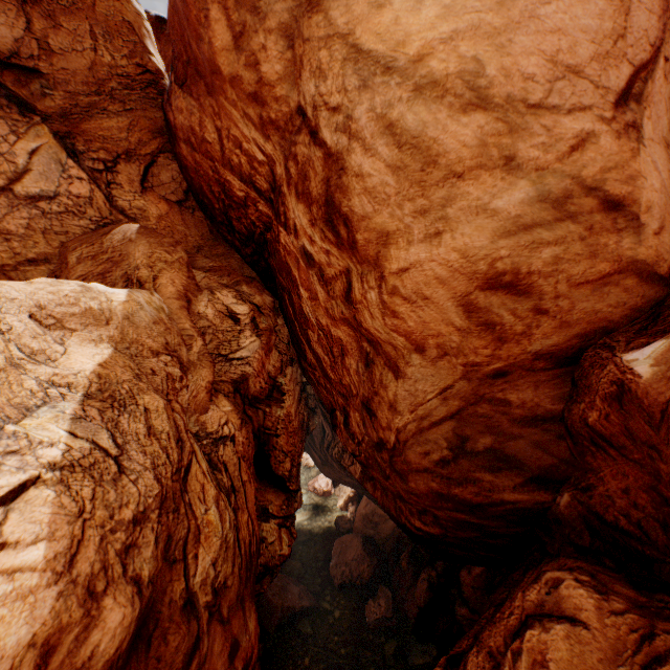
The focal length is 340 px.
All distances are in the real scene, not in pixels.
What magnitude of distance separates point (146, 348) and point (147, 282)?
3022mm

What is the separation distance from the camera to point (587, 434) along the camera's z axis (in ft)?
27.3

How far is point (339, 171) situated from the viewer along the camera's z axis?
27.7 feet

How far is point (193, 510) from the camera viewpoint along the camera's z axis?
7.45m

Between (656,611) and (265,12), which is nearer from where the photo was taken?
(656,611)

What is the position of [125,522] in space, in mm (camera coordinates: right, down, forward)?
(-3422, 3063, 5461)

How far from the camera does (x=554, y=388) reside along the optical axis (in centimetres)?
902

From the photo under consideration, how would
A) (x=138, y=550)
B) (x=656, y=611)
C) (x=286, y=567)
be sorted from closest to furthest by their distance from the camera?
(x=138, y=550) < (x=656, y=611) < (x=286, y=567)

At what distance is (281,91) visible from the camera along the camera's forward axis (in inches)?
372

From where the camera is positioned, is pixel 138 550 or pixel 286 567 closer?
pixel 138 550

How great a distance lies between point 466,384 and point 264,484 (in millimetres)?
9144

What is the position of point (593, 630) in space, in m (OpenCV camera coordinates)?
(4.91, 5.63, 6.38)

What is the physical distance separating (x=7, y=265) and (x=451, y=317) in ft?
46.1

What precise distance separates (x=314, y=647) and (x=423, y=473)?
18413 mm

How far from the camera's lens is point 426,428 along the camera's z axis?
10023 millimetres

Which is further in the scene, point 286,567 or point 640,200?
point 286,567

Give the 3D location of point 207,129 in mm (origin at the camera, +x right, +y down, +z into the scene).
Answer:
(-4888, -7906, 12875)

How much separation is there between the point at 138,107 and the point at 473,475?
20.8 m

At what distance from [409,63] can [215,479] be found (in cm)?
1098

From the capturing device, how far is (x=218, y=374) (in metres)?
12.0

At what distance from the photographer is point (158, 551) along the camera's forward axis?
237 inches

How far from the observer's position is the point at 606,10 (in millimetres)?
7156

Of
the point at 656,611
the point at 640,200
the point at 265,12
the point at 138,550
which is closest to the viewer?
the point at 138,550
